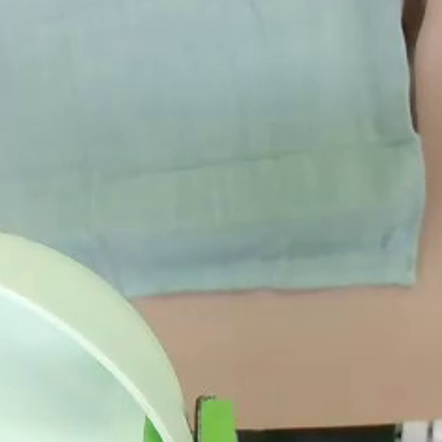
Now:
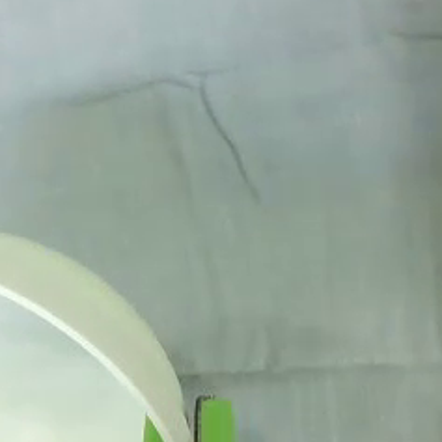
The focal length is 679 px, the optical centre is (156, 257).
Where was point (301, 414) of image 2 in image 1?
[289, 187]
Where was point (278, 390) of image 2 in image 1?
[276, 169]
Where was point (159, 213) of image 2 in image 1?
[216, 49]
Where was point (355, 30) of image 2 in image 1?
out of view
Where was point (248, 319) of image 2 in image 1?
[262, 116]
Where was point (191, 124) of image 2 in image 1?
out of view
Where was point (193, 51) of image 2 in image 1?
out of view
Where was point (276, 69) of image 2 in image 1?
out of view
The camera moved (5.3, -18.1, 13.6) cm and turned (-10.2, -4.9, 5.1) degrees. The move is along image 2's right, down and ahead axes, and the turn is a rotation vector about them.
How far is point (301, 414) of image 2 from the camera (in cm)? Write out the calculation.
Same point in image 1: (289, 187)
Lens distortion: too large to triangulate
Estimated depth ≈ 24.9 cm
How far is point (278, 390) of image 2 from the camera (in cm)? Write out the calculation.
Same point in image 1: (276, 169)
Lens distortion: small
Without the rotation = (276, 169) rotated by (10.2, 4.9, -5.1) degrees = (329, 25)
Parallax in y = 25 - 390 = -365 px
Pixels from centre = 25 - 257 = -232 px
Depth = (focal length × move down - pixels from centre × move ahead) / parallax = (679 × (-18.1) - (-232) × 13.6) / (-365) = (-12289.9 - (-3155.2)) / (-365) = -9134.7 / (-365) = 25.0 cm
